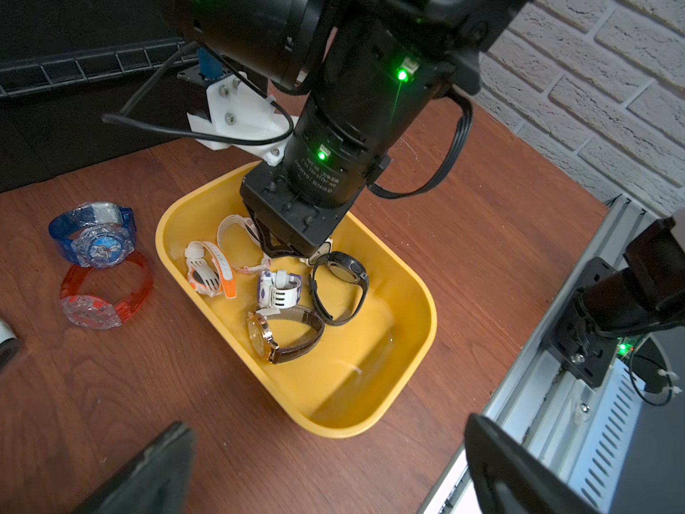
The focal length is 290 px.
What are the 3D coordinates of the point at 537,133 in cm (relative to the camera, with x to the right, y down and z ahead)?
(40.2, -23.9, 60.9)

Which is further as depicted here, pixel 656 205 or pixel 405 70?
pixel 656 205

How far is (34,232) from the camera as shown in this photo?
274 millimetres

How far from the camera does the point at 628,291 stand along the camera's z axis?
331 millimetres

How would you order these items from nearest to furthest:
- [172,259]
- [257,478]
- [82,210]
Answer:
[257,478] < [172,259] < [82,210]

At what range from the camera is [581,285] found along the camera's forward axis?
405 mm

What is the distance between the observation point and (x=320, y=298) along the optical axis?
0.310 meters

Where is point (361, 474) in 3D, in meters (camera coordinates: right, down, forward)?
(0.016, 0.175, 0.246)

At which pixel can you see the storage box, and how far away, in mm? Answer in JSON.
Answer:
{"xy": [346, 426], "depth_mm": 205}

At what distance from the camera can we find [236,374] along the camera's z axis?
257mm

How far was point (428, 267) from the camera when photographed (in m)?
0.370

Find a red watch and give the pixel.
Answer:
(105, 297)

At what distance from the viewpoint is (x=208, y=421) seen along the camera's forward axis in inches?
9.27

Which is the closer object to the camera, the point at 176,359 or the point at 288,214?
the point at 288,214

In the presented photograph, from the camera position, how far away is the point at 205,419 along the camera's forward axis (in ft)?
0.772

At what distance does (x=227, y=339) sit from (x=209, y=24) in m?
0.177

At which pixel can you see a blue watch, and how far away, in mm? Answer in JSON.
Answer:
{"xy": [98, 240], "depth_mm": 240}

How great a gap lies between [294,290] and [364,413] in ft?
0.395

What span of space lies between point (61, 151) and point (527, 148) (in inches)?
27.89

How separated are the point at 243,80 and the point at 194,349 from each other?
21.2 centimetres
